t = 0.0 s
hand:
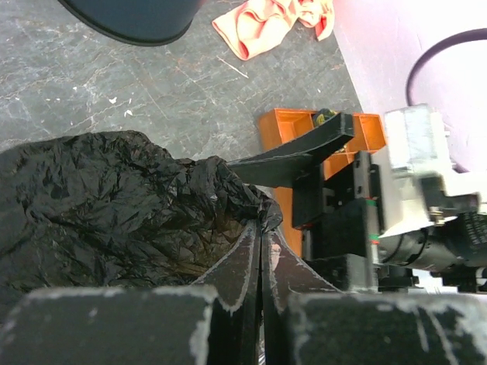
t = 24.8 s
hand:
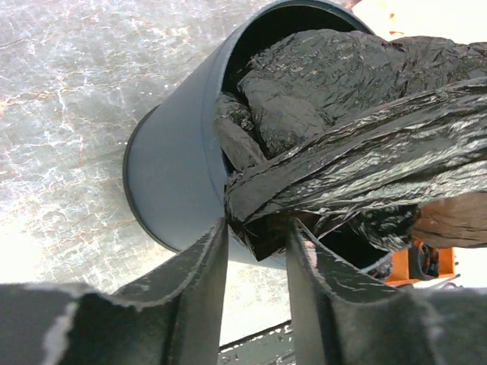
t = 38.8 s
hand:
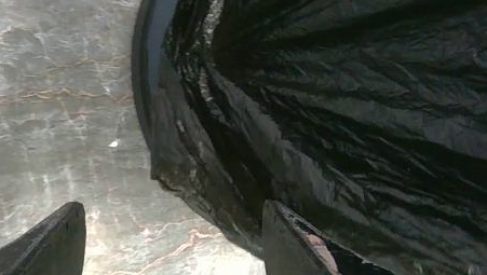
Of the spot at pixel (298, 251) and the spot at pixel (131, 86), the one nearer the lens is the spot at pixel (298, 251).
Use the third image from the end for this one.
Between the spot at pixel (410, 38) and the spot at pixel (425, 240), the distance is 26 in.
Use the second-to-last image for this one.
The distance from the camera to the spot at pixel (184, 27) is 19 in.
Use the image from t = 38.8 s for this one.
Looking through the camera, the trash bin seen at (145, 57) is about 11 in away.
